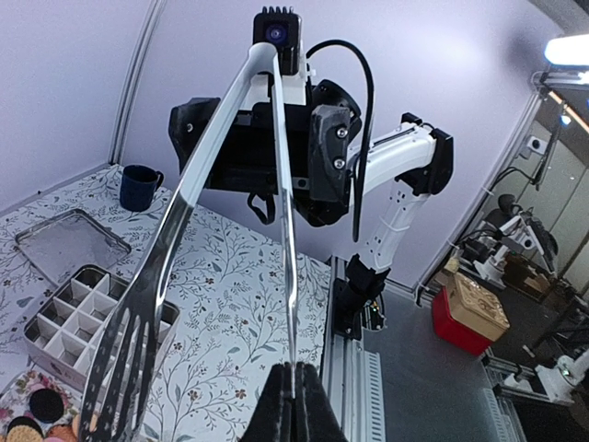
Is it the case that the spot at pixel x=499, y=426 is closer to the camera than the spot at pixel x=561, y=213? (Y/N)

Y

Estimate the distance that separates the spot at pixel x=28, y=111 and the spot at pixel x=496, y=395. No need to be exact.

approximately 1271 millimetres

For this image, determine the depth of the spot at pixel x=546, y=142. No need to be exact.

approximately 618 millimetres

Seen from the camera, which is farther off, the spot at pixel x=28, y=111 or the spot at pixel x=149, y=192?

the spot at pixel x=149, y=192

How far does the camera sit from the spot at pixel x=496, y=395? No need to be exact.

approximately 603 millimetres

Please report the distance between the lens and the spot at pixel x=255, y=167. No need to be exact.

approximately 225 millimetres

